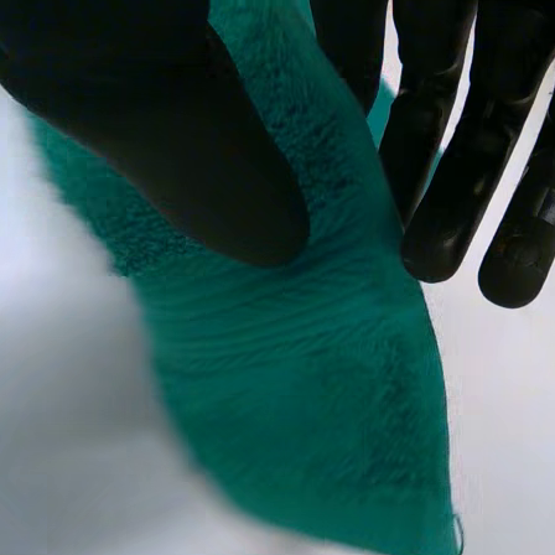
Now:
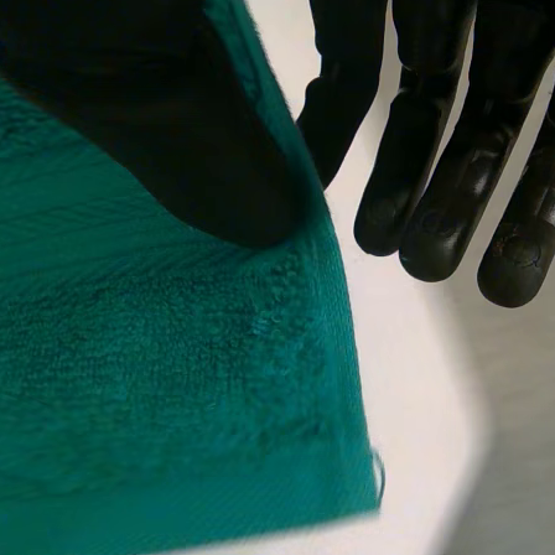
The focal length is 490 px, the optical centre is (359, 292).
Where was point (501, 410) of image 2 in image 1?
out of view
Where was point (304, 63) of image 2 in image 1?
out of view
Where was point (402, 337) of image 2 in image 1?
out of view
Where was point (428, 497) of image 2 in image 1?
out of view
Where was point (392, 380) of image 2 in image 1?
out of view
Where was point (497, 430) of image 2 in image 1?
out of view
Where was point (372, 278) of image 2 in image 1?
out of view
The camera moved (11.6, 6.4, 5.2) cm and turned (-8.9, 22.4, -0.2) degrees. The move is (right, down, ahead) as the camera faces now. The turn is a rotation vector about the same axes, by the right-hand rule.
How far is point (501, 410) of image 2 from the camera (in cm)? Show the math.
Same point in image 1: out of view, so can't triangulate
Estimated depth ≈ 69.6 cm
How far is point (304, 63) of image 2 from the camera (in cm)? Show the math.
Same point in image 1: out of view, so can't triangulate
Estimated depth ≈ 57.8 cm
